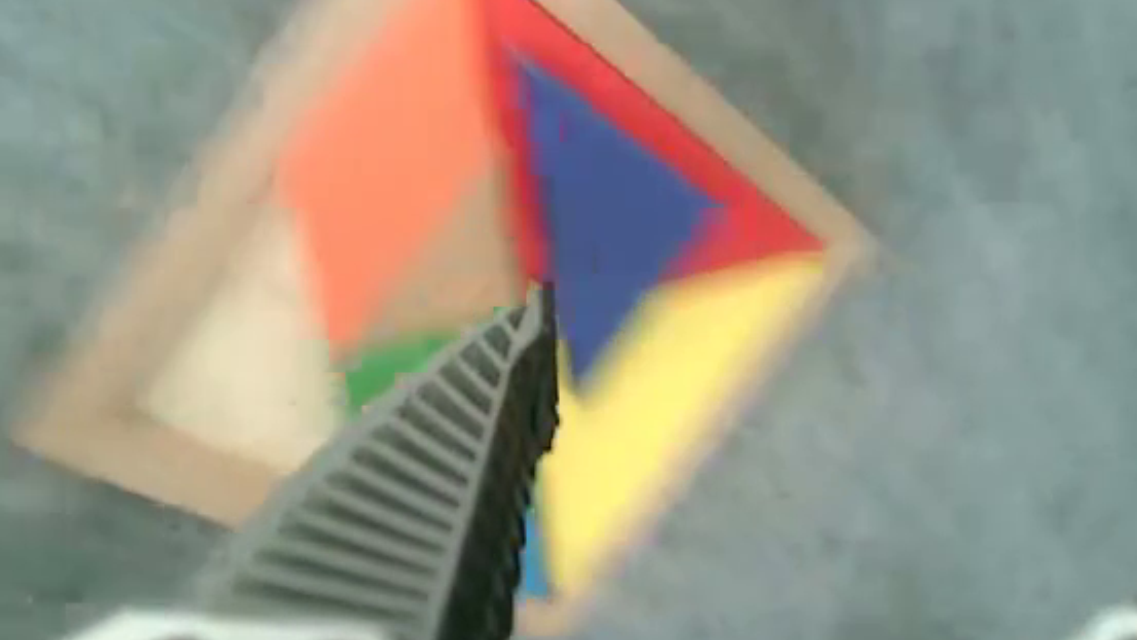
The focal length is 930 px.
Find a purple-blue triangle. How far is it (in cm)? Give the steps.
Position in the image: (619, 208)
Edge pixels: (543, 222), (705, 196)
Size in pixels = √((705 − 543)² + (222 − 196)²) = 164 px
Actual size ≈ 3.5 cm
Distance = focal length × actual size ÷ size in pixels = 930 × 3.5 ÷ 164 = 19.8 cm
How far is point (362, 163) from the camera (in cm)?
16.6
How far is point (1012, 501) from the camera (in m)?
0.27
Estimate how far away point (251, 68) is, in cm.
15.6
